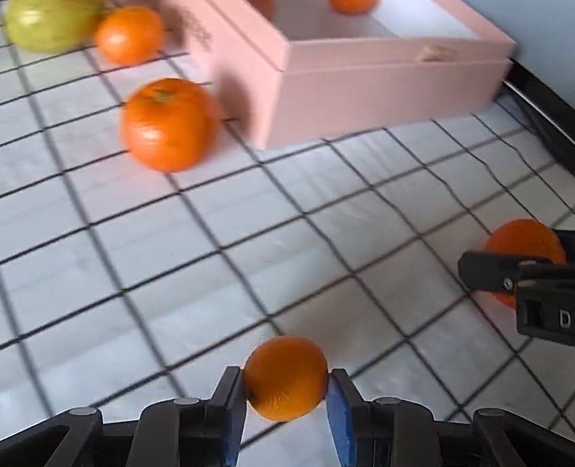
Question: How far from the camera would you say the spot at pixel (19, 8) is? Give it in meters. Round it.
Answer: 0.24 meters

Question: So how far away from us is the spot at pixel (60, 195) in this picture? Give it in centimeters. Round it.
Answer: 21 centimeters

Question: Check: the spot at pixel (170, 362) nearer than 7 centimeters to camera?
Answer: no

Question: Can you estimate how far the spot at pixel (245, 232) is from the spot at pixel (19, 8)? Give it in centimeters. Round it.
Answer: 21 centimeters

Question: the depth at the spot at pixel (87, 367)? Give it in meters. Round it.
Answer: 0.16 meters

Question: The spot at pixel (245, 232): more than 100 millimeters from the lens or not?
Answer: yes

